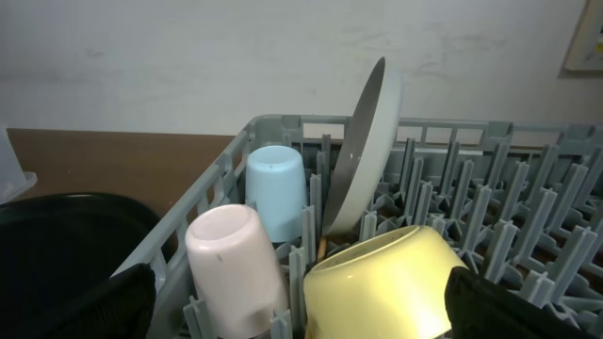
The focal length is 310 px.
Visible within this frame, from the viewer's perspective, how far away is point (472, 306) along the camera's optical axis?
8.1 cm

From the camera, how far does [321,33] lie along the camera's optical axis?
53.6 centimetres

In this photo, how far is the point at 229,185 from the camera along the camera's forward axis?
13.77 inches

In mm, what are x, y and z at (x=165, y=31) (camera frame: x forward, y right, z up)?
(580, -255, 262)

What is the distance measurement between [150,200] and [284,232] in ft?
0.791

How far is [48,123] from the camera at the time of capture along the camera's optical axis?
0.726 metres

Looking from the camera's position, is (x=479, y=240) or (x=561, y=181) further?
(x=561, y=181)

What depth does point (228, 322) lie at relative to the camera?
229 mm

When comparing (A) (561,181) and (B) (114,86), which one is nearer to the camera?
(A) (561,181)

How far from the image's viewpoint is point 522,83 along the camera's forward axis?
20.43 inches

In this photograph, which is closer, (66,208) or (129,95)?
(66,208)

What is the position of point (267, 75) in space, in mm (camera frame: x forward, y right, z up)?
(587, -61, 178)

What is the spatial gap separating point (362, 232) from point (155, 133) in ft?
1.903

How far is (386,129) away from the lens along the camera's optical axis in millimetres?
221

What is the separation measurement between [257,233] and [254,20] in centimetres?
45.1

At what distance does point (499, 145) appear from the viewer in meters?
0.376

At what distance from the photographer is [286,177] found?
0.299 meters

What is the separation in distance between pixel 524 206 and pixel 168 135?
0.651 meters

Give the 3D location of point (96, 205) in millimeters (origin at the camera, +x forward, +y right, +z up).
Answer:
(419, -279, -51)

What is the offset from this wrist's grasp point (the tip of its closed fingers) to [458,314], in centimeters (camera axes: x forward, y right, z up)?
(-0.7, 4.6, -0.8)

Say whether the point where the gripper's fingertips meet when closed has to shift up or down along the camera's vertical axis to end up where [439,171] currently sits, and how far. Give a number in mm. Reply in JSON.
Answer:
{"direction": "up", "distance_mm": 30}

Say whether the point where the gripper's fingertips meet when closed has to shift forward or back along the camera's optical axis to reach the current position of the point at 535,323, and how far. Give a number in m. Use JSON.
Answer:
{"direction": "back", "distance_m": 0.034}

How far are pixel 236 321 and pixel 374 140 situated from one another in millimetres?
169

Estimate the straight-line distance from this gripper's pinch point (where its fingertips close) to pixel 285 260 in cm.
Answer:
22.7

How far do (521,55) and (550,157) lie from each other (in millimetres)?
226

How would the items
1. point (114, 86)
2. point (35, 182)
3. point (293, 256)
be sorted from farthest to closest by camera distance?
1. point (114, 86)
2. point (35, 182)
3. point (293, 256)

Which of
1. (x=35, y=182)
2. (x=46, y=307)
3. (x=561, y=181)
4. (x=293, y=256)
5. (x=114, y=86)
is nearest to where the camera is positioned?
(x=293, y=256)
